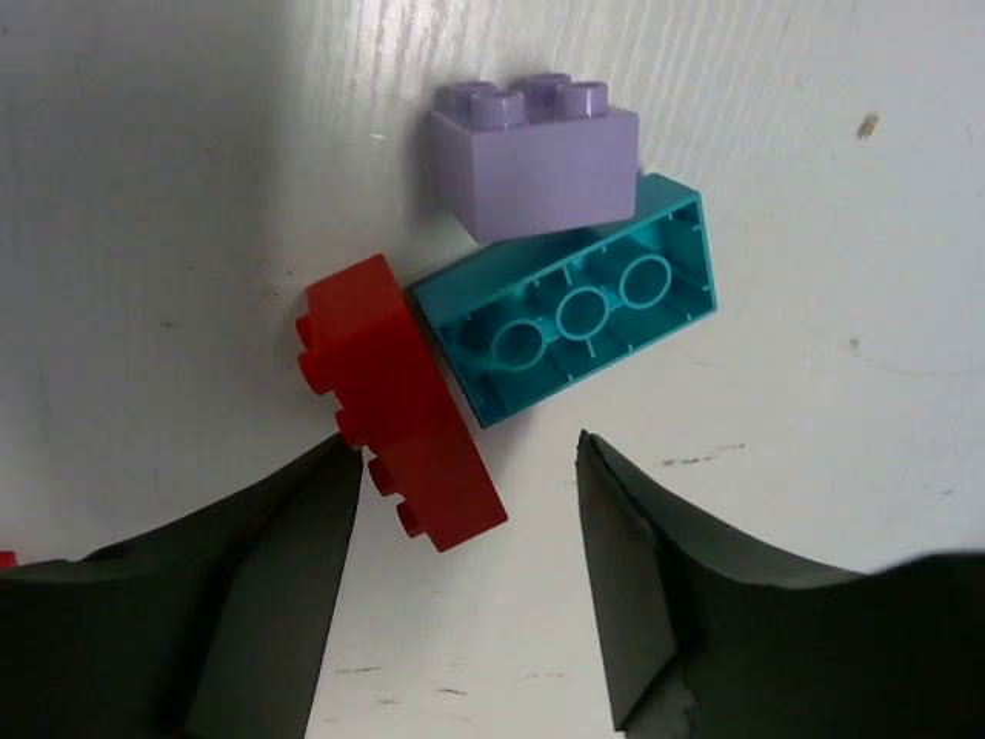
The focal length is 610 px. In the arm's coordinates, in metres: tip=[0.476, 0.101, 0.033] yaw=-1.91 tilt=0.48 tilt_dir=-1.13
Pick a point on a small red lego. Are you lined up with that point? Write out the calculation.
Small red lego: pixel (367, 354)
Where the gripper would land: (467, 445)
Error right in the picture ~ -0.023 m
Error up in the picture ~ 0.036 m
Picture right, in the arm's axes = (cos(yaw), sin(yaw)) = (cos(-1.91), sin(-1.91)) = (-0.333, -0.943)
Picture up, in the arm's axes = (-sin(yaw), cos(yaw)) = (0.943, -0.333)
Move = error right * picture right + error up * picture up = -0.023 * (-0.333, -0.943) + 0.036 * (0.943, -0.333) = (0.042, 0.010) m
New position = tip + move = (0.476, 0.101) + (0.042, 0.010) = (0.518, 0.111) m
Length of the move = sqrt(0.042**2 + 0.010**2) = 0.043 m
Lined up (within 0.02 m)? 0.043 >= 0.02, so no
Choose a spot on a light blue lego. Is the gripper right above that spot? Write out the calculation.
Light blue lego: pixel (531, 314)
Where the gripper would land: (467, 445)
Error right in the picture ~ 0.014 m
Error up in the picture ~ 0.035 m
Picture right, in the arm's axes = (cos(yaw), sin(yaw)) = (cos(-1.91), sin(-1.91)) = (-0.333, -0.943)
Picture up, in the arm's axes = (-sin(yaw), cos(yaw)) = (0.943, -0.333)
Move = error right * picture right + error up * picture up = 0.014 * (-0.333, -0.943) + 0.035 * (0.943, -0.333) = (0.028, -0.025) m
New position = tip + move = (0.476, 0.101) + (0.028, -0.025) = (0.504, 0.076) m
Length of the move = sqrt(0.028**2 + (-0.025)**2) = 0.038 m
Lined up (within 0.02 m)? 0.038 >= 0.02, so no
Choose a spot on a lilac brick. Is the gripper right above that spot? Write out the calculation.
Lilac brick: pixel (539, 160)
Where the gripper would land: (467, 445)
Error right in the picture ~ 0.009 m
Error up in the picture ~ 0.070 m
Picture right, in the arm's axes = (cos(yaw), sin(yaw)) = (cos(-1.91), sin(-1.91)) = (-0.333, -0.943)
Picture up, in the arm's axes = (-sin(yaw), cos(yaw)) = (0.943, -0.333)
Move = error right * picture right + error up * picture up = 0.009 * (-0.333, -0.943) + 0.070 * (0.943, -0.333) = (0.063, -0.032) m
New position = tip + move = (0.476, 0.101) + (0.063, -0.032) = (0.539, 0.069) m
Length of the move = sqrt(0.063**2 + (-0.032)**2) = 0.071 m
Lined up (within 0.02 m)? 0.071 >= 0.02, so no
